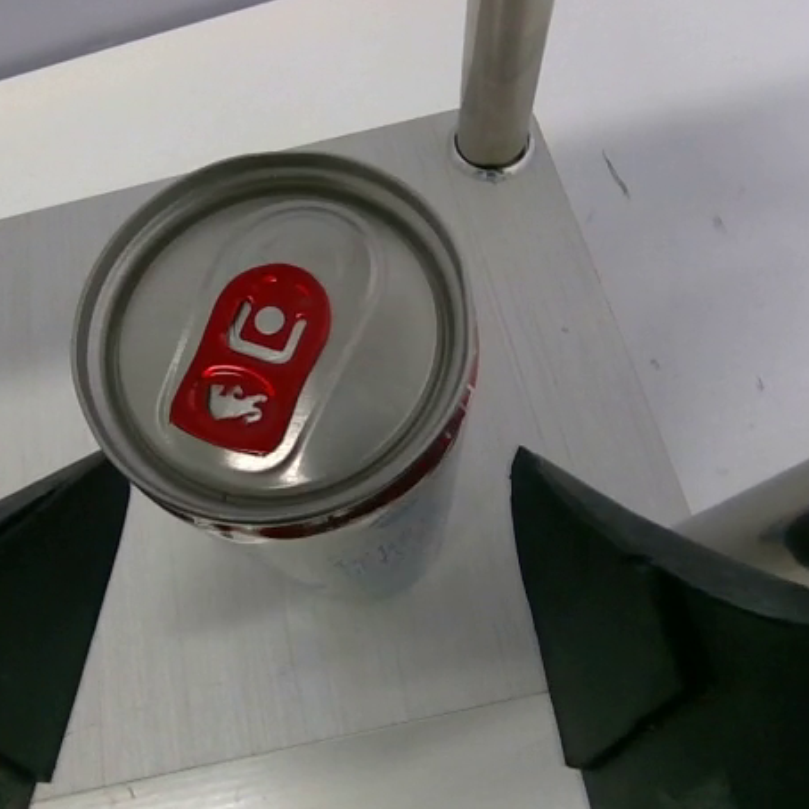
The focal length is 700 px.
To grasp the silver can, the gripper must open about 2.0 in.
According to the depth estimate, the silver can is 3.4 in from the camera.
